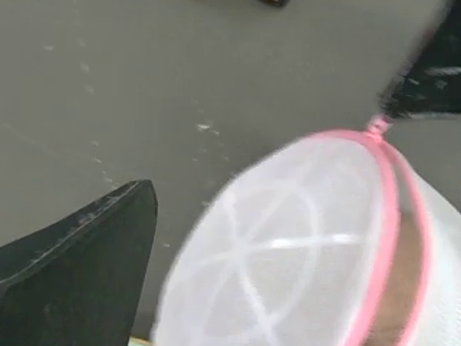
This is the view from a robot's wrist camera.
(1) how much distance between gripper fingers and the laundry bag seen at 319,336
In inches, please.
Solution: About 4.3 inches
